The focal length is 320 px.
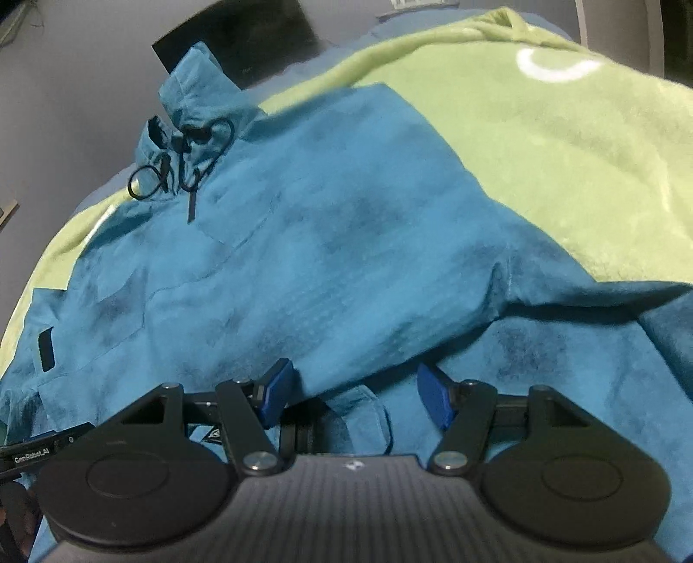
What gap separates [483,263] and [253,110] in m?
0.41

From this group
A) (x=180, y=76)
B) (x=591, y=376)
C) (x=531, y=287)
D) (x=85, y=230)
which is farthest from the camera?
(x=85, y=230)

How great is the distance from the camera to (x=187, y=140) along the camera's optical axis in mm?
415

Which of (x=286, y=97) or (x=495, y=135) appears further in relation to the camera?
(x=286, y=97)

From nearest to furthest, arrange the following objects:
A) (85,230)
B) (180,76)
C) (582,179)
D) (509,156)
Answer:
(582,179)
(509,156)
(180,76)
(85,230)

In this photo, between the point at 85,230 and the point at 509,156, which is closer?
the point at 509,156

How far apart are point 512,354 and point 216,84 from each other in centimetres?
50.3

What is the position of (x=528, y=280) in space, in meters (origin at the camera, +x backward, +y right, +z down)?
(-0.139, 0.085, -0.006)

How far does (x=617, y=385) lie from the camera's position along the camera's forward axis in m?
0.10

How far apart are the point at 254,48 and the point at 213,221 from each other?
4.932 feet

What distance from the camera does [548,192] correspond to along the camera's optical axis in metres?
0.19

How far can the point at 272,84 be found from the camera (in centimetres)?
63.4

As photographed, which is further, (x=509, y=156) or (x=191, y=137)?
(x=191, y=137)

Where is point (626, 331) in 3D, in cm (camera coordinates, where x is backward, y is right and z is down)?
(-10.6, 12.5, 1.8)

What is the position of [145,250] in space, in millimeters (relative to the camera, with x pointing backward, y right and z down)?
(-378, -286, -58)

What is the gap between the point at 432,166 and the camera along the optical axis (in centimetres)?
21.7

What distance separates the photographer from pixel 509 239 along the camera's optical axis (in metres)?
0.16

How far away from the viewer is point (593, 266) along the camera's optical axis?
146 millimetres

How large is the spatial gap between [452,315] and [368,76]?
42.1 cm

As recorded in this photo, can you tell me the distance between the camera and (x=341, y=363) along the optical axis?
0.500ft

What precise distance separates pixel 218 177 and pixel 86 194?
2318mm

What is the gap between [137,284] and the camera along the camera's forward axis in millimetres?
341

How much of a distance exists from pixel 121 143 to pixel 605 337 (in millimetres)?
2555
